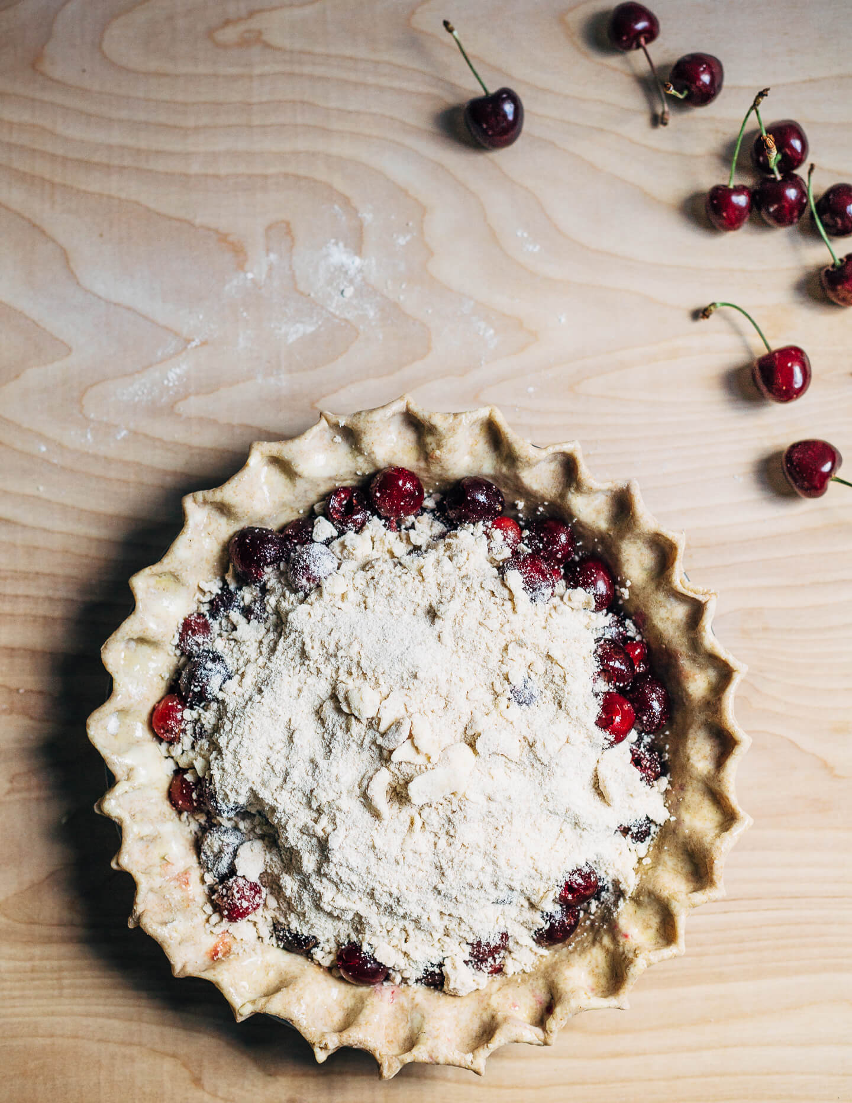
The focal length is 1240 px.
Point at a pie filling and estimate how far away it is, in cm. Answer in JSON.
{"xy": [417, 737], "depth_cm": 44.3}
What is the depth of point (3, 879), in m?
0.541
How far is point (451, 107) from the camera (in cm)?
55.5
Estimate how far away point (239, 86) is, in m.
0.555
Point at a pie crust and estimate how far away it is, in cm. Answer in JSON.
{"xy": [568, 965], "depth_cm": 47.0}
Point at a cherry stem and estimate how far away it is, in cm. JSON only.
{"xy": [818, 218], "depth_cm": 54.9}
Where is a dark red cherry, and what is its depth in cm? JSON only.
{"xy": [490, 109], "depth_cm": 52.9}
